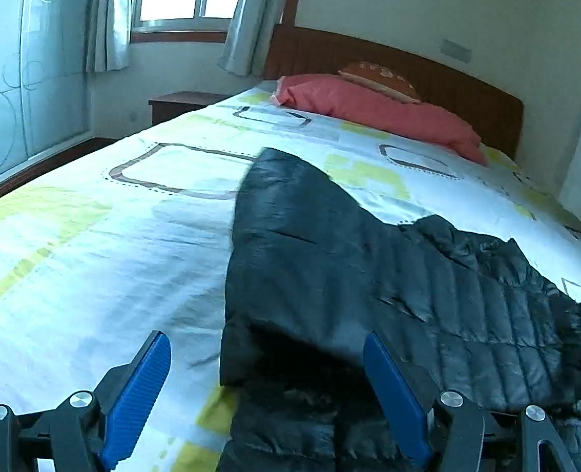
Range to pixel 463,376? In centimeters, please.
~21.9 centimeters
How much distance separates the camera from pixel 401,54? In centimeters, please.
~141.2 centimeters
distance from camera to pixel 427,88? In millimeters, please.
~1452 millimeters
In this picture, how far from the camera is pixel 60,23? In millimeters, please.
~1282 millimeters
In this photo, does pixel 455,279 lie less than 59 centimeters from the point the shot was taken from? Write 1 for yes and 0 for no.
1
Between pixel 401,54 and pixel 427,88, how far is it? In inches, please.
~8.9 inches
